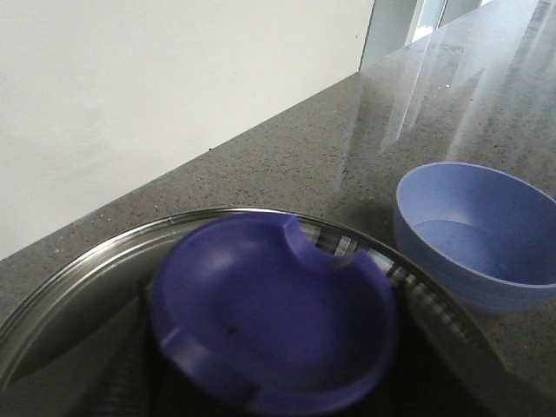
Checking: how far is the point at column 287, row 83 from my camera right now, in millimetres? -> Around 580 millimetres
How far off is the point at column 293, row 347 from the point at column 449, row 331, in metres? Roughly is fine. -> Around 0.04 metres
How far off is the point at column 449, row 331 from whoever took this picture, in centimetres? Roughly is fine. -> Around 9 centimetres
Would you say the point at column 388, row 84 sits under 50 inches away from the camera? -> Yes
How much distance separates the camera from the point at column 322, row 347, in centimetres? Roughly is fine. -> Around 10 centimetres
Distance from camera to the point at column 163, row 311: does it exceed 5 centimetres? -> Yes
